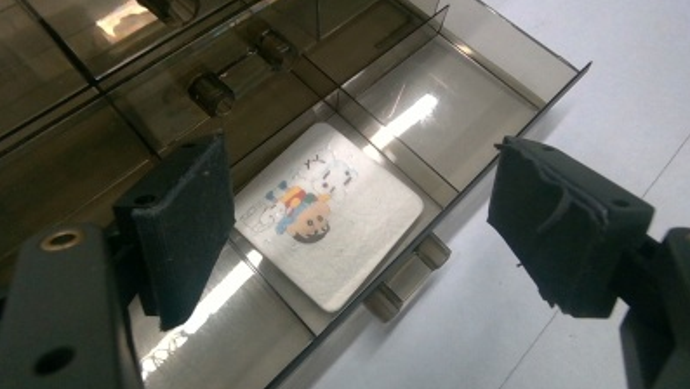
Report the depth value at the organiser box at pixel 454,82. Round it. 18 centimeters
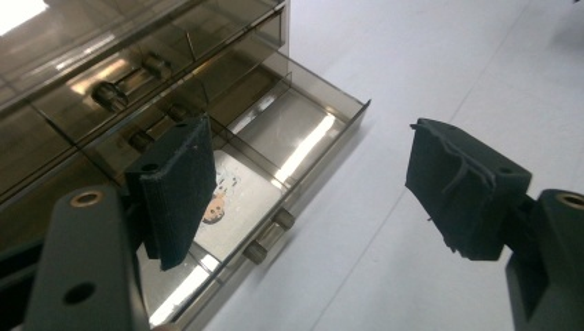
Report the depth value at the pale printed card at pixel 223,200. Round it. 19 centimeters
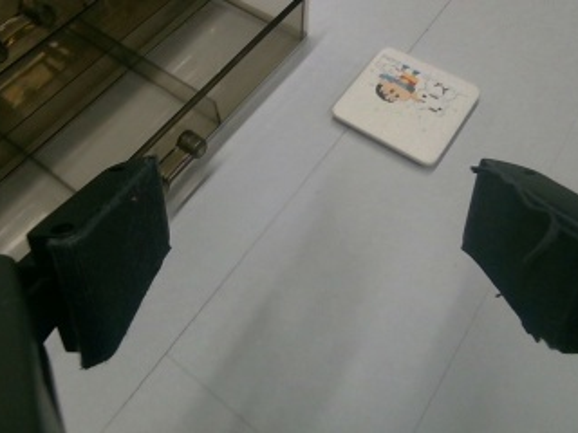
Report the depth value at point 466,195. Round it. 18 centimeters
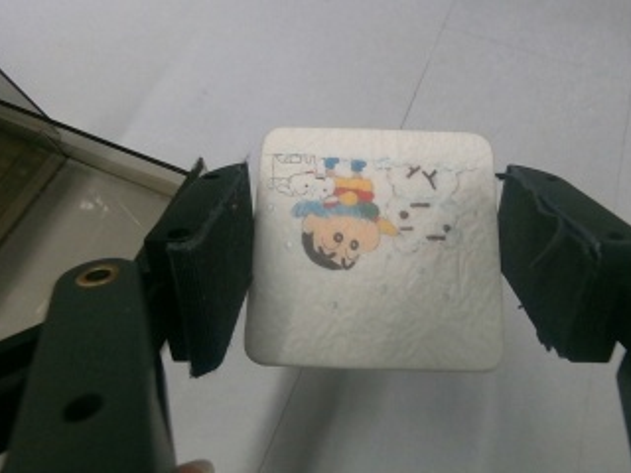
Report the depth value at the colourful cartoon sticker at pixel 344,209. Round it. 9 centimeters
